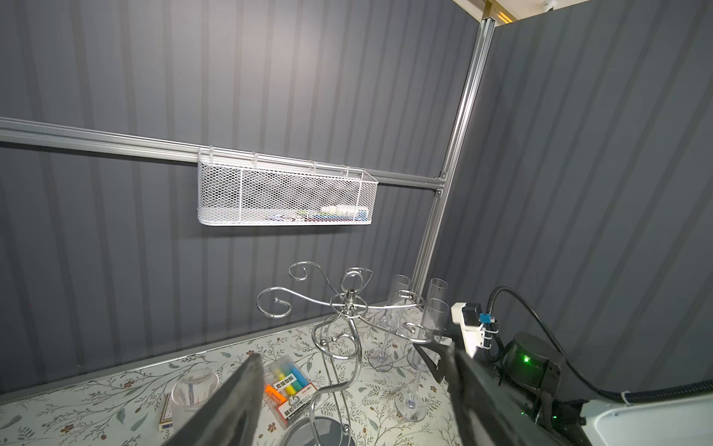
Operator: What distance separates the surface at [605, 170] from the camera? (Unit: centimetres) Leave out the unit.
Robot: 57.8
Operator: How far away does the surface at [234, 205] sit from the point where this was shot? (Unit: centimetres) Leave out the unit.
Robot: 47.2
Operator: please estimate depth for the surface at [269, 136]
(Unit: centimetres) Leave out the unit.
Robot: 58.2
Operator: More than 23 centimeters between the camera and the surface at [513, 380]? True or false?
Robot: true
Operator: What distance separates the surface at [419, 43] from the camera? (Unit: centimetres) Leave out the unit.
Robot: 70.2
